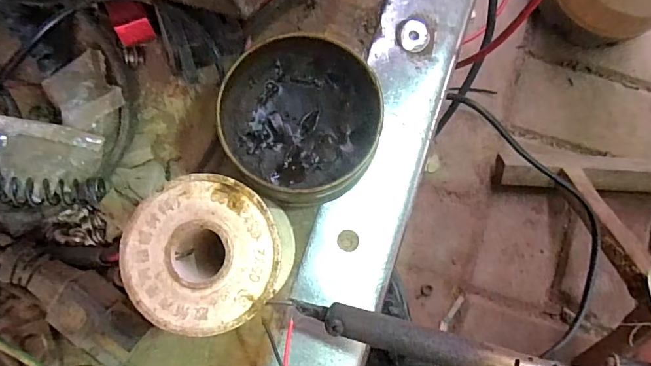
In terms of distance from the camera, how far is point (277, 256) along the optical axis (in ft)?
0.490

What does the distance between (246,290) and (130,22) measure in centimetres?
12.9

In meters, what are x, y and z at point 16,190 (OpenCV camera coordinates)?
(-0.129, 0.003, 0.184)

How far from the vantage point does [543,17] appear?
1.766ft

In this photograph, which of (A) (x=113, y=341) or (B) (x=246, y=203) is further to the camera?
(A) (x=113, y=341)

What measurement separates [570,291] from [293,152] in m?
0.456

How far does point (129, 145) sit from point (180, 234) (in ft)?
0.240

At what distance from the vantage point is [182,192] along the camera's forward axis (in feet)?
0.499

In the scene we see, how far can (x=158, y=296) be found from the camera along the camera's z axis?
0.487ft

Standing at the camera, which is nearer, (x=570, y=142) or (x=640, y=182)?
(x=640, y=182)

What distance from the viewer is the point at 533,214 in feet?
1.691

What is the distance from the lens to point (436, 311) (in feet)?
1.663

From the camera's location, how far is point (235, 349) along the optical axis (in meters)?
0.193

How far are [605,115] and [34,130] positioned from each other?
0.581 m

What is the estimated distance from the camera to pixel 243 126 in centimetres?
18.3

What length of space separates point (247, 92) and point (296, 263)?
3.05 inches

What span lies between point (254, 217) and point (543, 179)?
43.4cm

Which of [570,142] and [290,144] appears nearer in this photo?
[290,144]

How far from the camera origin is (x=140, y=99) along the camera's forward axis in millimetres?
210

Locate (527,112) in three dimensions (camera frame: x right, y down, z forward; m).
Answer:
(0.245, -0.085, 0.529)

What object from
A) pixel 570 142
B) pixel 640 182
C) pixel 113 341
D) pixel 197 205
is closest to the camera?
pixel 197 205

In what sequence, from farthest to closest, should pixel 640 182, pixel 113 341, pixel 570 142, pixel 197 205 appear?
pixel 570 142 → pixel 640 182 → pixel 113 341 → pixel 197 205

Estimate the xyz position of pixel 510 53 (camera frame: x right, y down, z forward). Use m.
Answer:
(0.225, -0.158, 0.535)
